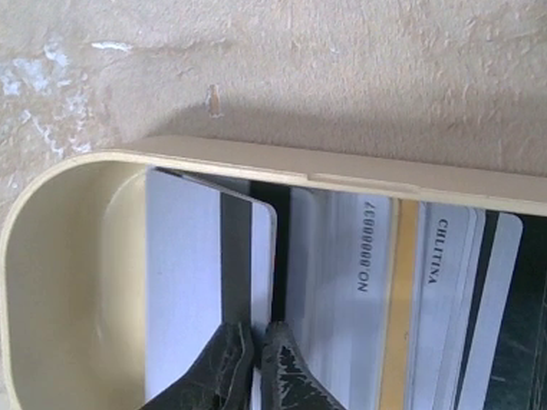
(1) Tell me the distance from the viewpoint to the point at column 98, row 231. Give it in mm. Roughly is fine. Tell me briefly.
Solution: About 199 millimeters from the camera.
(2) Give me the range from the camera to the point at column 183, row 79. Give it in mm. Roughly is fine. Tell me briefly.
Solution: Roughly 187 millimeters.
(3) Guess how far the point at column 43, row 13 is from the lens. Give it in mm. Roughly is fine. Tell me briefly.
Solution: About 193 millimeters.
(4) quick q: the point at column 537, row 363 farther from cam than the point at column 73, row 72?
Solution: Nope
